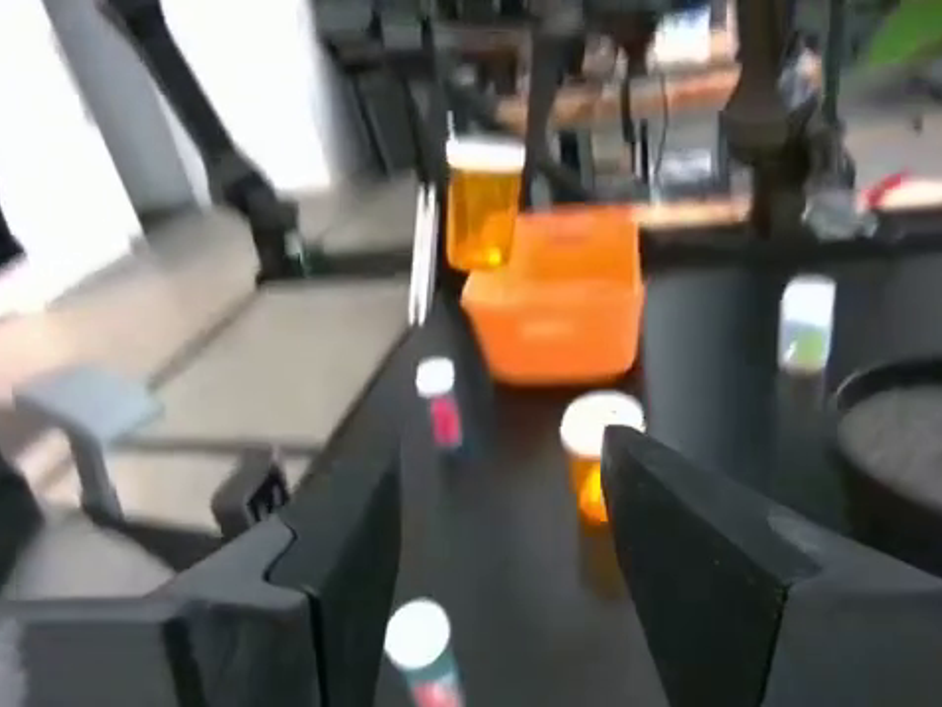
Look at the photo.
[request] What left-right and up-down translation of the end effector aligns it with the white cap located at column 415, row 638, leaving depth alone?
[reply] Left: 25 mm and down: 143 mm.
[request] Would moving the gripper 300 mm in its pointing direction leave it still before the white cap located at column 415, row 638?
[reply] No.
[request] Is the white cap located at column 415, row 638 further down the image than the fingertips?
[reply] Yes.
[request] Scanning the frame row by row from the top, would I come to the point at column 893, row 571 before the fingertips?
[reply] No.
